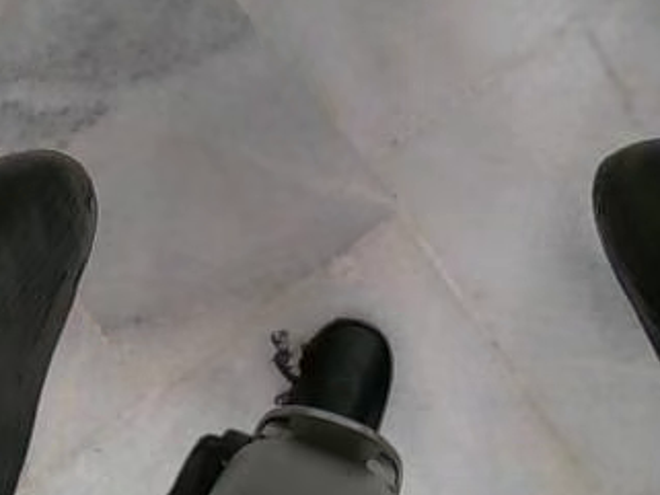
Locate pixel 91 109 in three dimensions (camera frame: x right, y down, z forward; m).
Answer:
(-0.189, -0.108, 0.634)

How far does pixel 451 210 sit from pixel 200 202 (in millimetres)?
193

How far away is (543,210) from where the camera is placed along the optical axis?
64.0 cm

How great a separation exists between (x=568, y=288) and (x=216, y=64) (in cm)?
31.7

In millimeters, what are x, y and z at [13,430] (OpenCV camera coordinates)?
(-28, 16, 72)

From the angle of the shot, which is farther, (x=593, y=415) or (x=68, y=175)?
(x=593, y=415)

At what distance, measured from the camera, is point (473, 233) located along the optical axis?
0.644 m

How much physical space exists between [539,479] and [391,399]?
124 millimetres

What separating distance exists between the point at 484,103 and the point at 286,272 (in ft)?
0.648

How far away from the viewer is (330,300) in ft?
2.137

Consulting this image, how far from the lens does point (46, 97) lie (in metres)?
0.634

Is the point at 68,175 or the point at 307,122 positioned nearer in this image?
the point at 68,175

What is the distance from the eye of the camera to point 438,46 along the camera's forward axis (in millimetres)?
632

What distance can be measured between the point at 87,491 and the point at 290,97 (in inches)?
13.76

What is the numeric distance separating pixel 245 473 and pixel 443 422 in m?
0.373

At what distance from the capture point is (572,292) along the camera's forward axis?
643 millimetres

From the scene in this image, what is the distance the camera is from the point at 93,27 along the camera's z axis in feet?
2.069

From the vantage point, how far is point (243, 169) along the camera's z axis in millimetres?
636

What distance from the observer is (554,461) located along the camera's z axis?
650mm

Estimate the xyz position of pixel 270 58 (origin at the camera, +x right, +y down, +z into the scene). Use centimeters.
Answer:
(-4.7, -14.6, 63.1)

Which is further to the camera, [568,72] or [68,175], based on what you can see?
[568,72]
